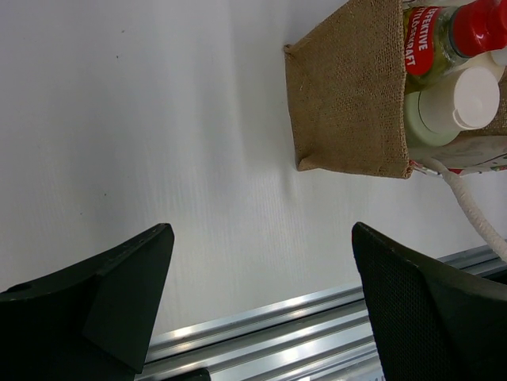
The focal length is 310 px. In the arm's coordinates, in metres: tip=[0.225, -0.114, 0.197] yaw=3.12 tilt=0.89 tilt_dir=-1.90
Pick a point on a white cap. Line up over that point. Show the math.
White cap: pixel (462, 102)
Spot straight below the gripper: (200, 203)
Error right in the picture ≈ 0.171 m
Error up in the picture ≈ 0.082 m
Picture right, in the arm's axes = (cos(yaw), sin(yaw)) = (cos(3.12), sin(3.12)) = (-1.000, 0.022)
Picture up, in the arm's axes = (-sin(yaw), cos(yaw)) = (-0.022, -1.000)
Move = error right × picture right + error up × picture up = 0.171 × (-1.000, 0.022) + 0.082 × (-0.022, -1.000) = (-0.173, -0.078) m
Goal = tip + move = (0.225, -0.114) + (-0.173, -0.078) = (0.052, -0.192) m
Distance to move = √((-0.173)² + (-0.078)²) = 0.190 m
Lined up already (within 0.02 m)? 0.190 ≥ 0.02, so no
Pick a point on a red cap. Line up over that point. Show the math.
Red cap: pixel (479, 25)
Spot straight below the gripper: (200, 203)
Error right in the picture ≈ 0.127 m
Error up in the picture ≈ 0.111 m
Picture right, in the arm's axes = (cos(yaw), sin(yaw)) = (cos(3.12), sin(3.12)) = (-1.000, 0.022)
Picture up, in the arm's axes = (-sin(yaw), cos(yaw)) = (-0.022, -1.000)
Move = error right × picture right + error up × picture up = 0.127 × (-1.000, 0.022) + 0.111 × (-0.022, -1.000) = (-0.129, -0.108) m
Goal = tip + move = (0.225, -0.114) + (-0.129, -0.108) = (0.096, -0.222) m
Distance to move = √((-0.129)² + (-0.108)²) = 0.168 m
Lined up already (within 0.02 m)? 0.168 ≥ 0.02, so no
